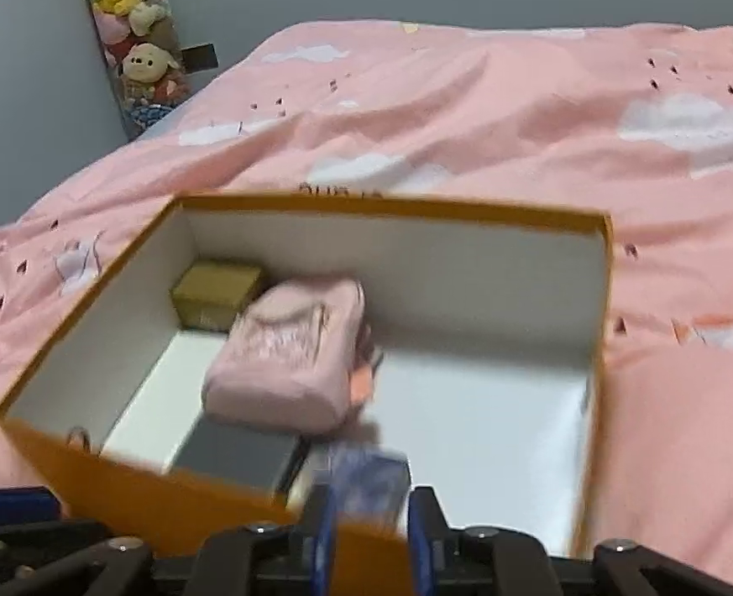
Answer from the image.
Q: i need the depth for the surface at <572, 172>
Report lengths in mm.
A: 541mm
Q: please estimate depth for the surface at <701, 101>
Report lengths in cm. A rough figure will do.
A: 62cm
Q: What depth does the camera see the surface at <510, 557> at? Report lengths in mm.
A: 89mm
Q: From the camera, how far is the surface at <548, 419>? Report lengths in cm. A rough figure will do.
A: 37cm
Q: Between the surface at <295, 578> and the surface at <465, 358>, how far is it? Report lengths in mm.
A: 338mm
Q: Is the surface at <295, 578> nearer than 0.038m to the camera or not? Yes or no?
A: no
